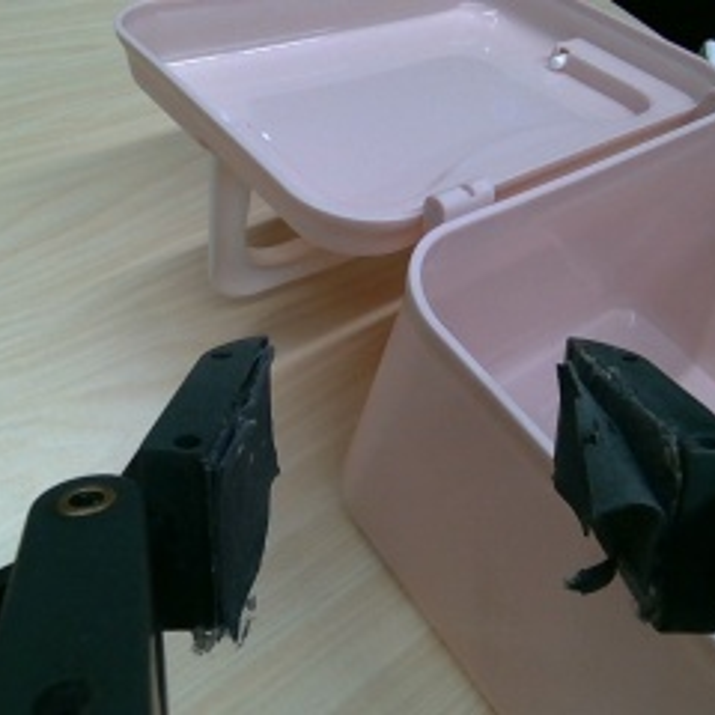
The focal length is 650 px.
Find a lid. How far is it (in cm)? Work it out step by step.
Location: (403, 108)
Opposite edges: (171, 113), (698, 113)
Span in the image = 698 - 171 = 527 px
Physical span ≈ 19.9 cm
Depth = focal length × physical span / span in the image = 650 × 19.9 / 527 = 24.5 cm
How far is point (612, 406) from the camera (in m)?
0.090
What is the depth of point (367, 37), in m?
0.301
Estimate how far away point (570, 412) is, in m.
0.097
